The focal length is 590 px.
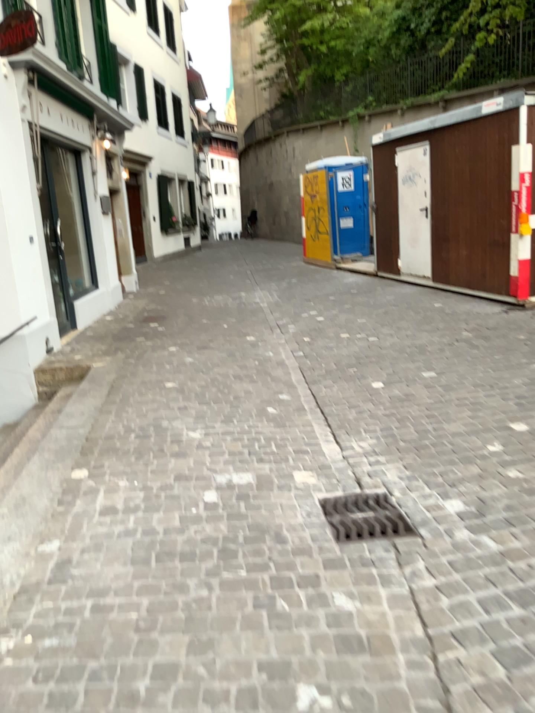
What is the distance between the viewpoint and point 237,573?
7.81 feet

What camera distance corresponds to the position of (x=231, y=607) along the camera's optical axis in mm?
2176

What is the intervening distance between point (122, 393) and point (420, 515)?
2826mm

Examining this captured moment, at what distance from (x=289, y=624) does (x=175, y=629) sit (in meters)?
0.40

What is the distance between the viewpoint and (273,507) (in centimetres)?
296

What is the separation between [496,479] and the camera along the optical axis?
3.12m

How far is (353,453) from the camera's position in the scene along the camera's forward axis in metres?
3.61

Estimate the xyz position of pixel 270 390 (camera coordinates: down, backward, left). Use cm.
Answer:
(29, -484, -1)

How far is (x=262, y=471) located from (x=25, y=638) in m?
1.60

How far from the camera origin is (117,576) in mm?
2361

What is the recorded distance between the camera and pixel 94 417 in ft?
14.1

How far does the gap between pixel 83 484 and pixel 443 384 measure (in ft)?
9.36

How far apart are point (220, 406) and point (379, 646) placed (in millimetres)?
2657

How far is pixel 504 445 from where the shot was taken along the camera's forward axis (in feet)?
11.6

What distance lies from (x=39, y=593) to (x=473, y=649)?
160 centimetres

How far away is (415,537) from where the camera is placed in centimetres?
264

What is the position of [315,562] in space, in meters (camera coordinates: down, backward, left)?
(0.87, -2.47, -0.19)

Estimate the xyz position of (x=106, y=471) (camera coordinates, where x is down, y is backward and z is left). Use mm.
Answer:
(662, -3367, 925)
